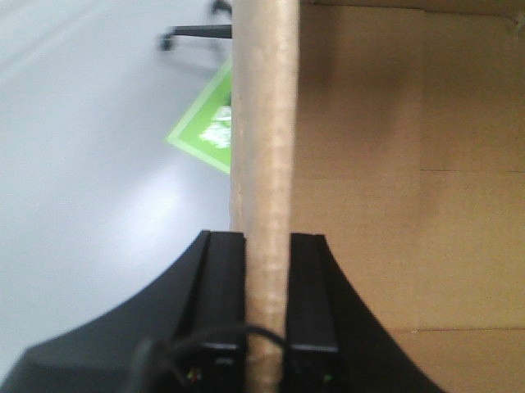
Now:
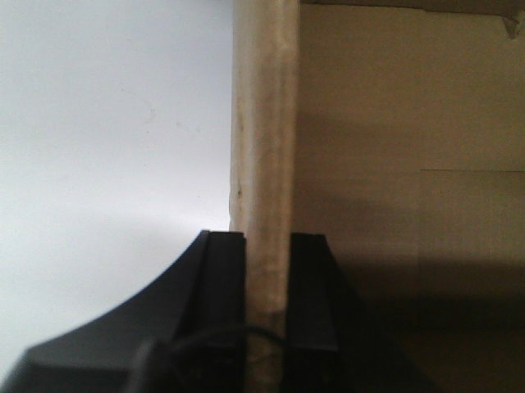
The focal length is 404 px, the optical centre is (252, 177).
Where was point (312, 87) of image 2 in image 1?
[311, 87]
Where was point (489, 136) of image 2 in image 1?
[487, 137]
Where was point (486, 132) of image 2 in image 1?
[484, 132]
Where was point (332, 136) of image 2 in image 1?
[331, 136]
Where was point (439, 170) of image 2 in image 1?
[437, 171]
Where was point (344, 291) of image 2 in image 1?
on the gripper
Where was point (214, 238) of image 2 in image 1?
on the gripper
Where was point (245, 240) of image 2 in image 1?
on the gripper
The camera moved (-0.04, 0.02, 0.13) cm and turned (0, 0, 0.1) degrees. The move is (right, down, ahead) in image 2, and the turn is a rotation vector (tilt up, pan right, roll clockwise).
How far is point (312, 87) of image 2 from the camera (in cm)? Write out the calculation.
Match in image 1: (311, 87)
Lens distortion: small
With the camera's turn undone = (311, 87) rotated by (0, 0, -0.1) degrees = (311, 87)
Parallax in x = 311 − 312 = -1 px, too small to triangulate
Depth by eye ≈ 32.8 cm
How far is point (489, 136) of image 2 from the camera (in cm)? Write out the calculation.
Match in image 1: (487, 137)
Lens distortion: small
With the camera's turn undone = (487, 137) rotated by (0, 0, -0.1) degrees = (487, 137)
Parallax in x = 487 − 489 = -2 px, too small to triangulate
Depth by eye ≈ 33.1 cm
